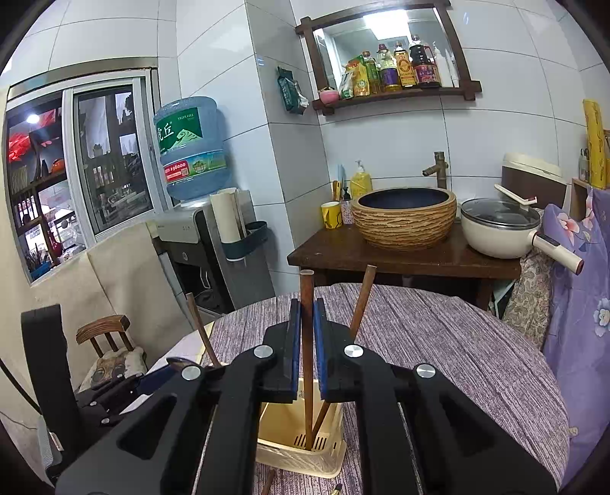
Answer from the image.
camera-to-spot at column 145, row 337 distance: 0.78 m.
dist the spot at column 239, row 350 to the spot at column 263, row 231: 0.49 m.
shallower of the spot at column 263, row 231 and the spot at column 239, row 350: The spot at column 239, row 350.
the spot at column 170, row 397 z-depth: 0.05 m.
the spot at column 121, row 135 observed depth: 0.71 m.
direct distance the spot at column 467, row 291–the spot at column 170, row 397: 0.80 m.
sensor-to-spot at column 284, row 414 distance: 0.20 m.
